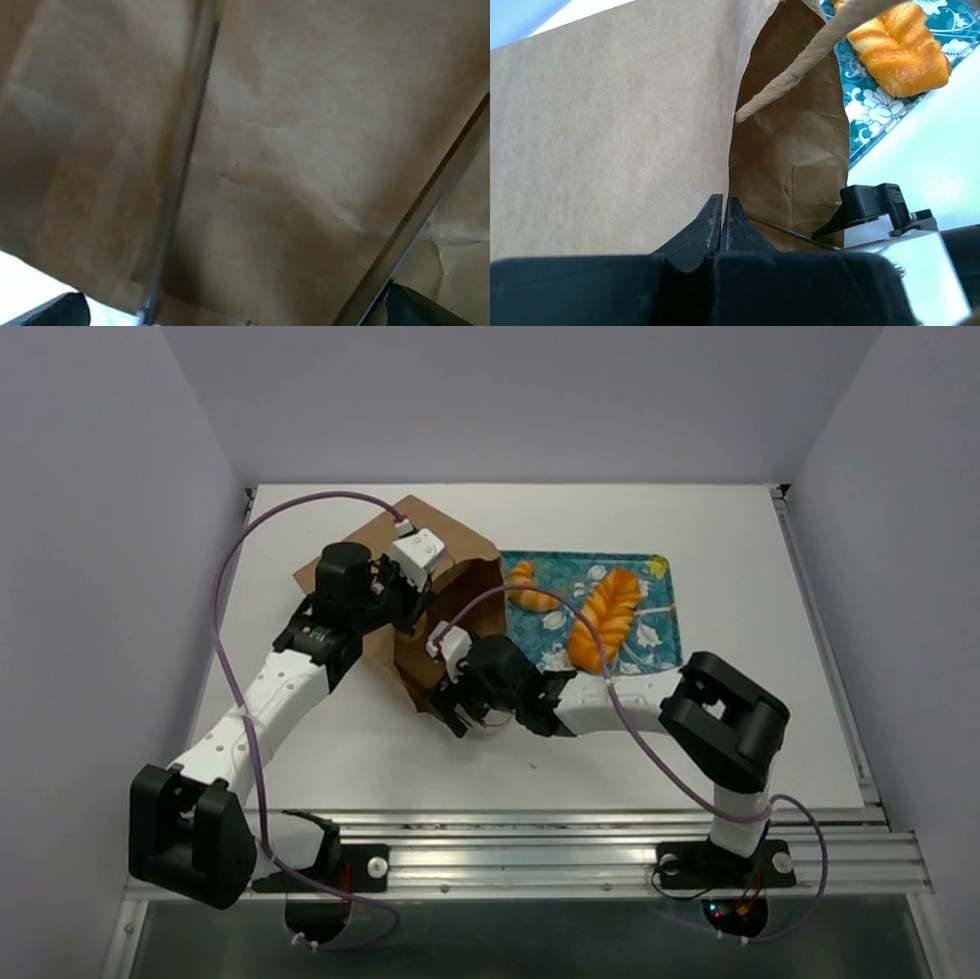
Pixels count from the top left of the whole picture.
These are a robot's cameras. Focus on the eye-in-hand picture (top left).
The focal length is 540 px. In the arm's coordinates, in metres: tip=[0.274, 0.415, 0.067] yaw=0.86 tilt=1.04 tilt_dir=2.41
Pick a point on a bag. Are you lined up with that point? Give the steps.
Bag: at (293, 106)
Spot straight below the gripper: (235, 302)
Offset right in the picture ≈ 0.016 m
Offset up in the picture ≈ 0.052 m
Picture right, in the arm's axes = (cos(yaw), sin(yaw)) = (cos(0.86), sin(0.86)) = (0.652, 0.758)
Picture up, in the arm's axes = (-sin(yaw), cos(yaw)) = (-0.758, 0.652)
Move = offset right × picture right + offset up × picture up = 0.016 × (0.652, 0.758) + 0.052 × (-0.758, 0.652) = (-0.029, 0.046) m
Target = tip + move = (0.274, 0.415) + (-0.029, 0.046) = (0.245, 0.461) m
Length of the move = √((-0.029)² + 0.046²) = 0.054 m
Lined up (within 0.02 m)? 0.054 ≥ 0.02, so no
